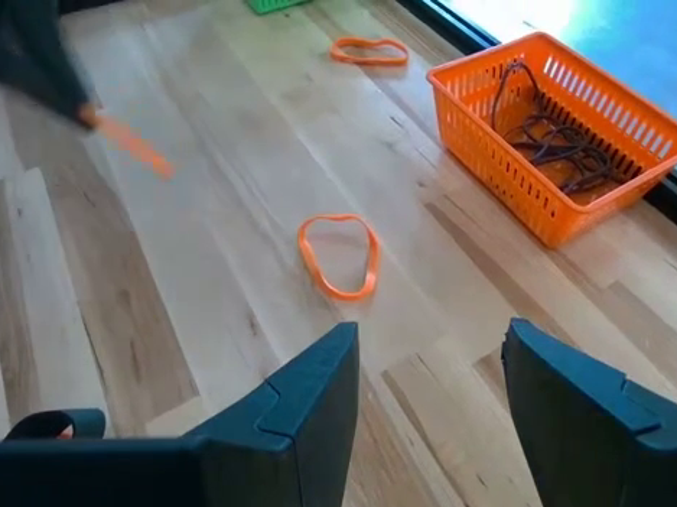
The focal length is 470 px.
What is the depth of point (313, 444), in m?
0.064
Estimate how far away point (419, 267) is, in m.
0.299
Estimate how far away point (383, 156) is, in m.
0.356
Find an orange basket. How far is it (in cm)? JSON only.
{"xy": [645, 142], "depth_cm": 31.7}
